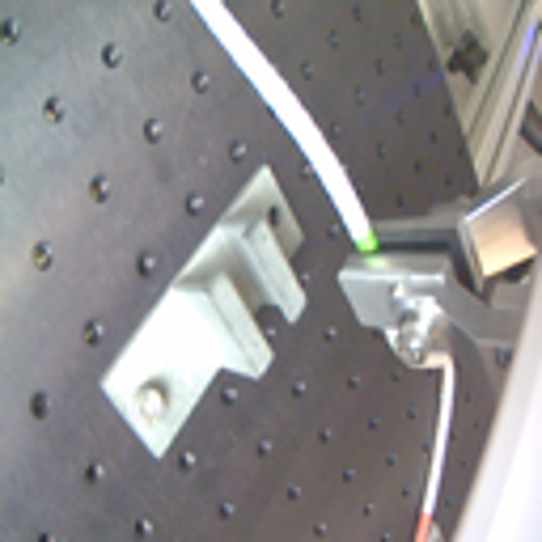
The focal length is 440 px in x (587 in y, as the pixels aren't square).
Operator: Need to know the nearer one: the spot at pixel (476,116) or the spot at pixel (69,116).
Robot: the spot at pixel (69,116)
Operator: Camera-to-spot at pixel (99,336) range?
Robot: 13.2 cm
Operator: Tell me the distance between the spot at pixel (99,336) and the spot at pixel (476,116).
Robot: 34.2 cm
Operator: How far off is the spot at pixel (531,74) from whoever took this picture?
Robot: 38.6 cm
